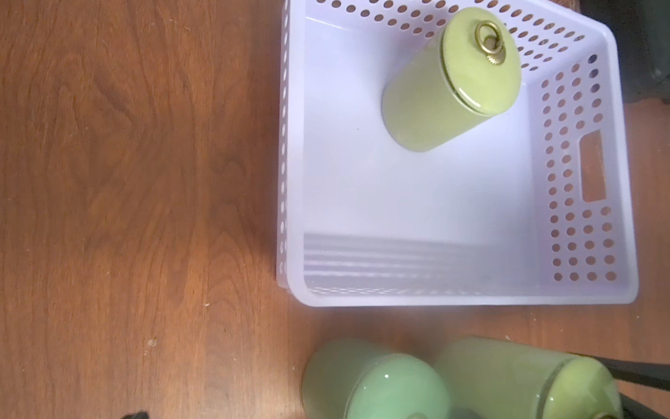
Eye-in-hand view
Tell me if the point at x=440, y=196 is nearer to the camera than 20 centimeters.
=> No.
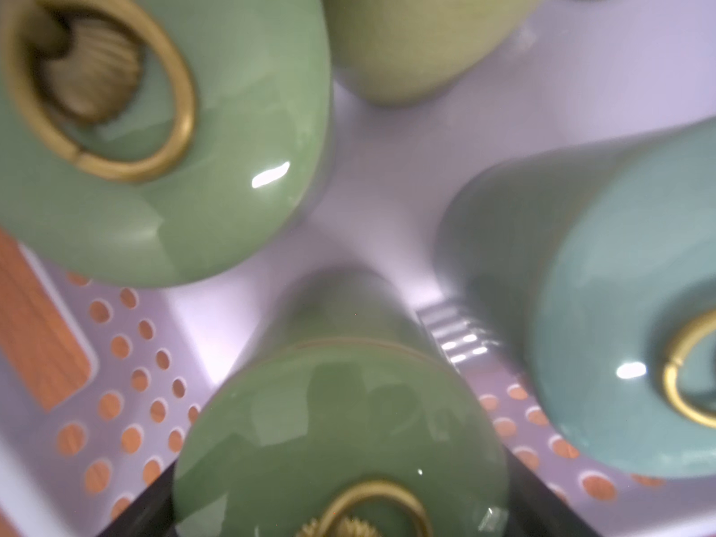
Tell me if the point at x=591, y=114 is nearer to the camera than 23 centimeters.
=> Yes.
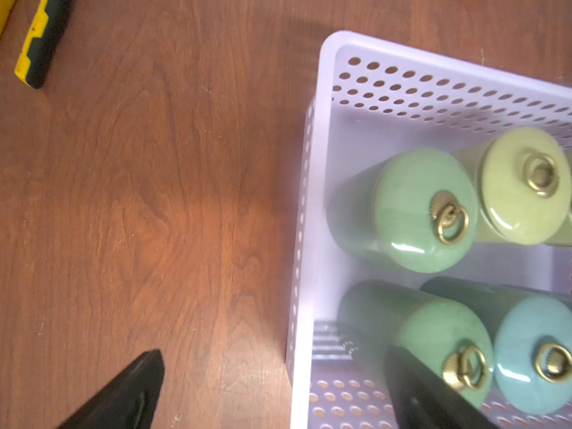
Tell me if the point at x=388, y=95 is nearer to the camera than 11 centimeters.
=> No.
